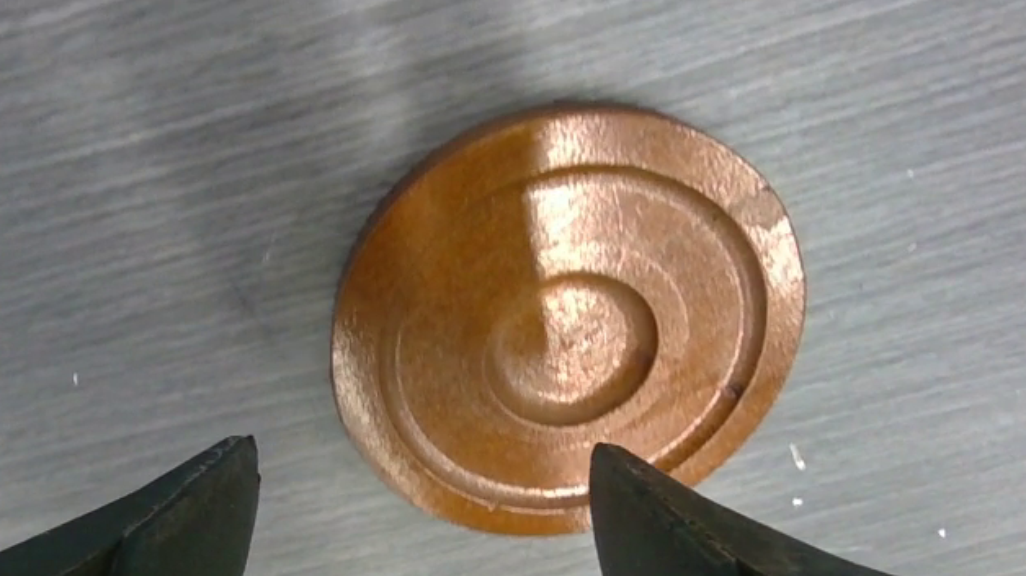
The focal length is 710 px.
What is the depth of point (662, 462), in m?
0.182
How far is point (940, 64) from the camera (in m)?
0.147
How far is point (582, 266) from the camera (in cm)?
15.6
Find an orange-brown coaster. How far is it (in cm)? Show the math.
Position in the image: (569, 299)
Edge pixels: (339, 408), (787, 222)
Size in pixels = sqrt((787 - 339)**2 + (408 - 222)**2) = 485 px
Actual size ~ 10.8 cm
Depth = focal length * actual size / size in pixels = 710 * 10.8 / 485 = 15.8 cm
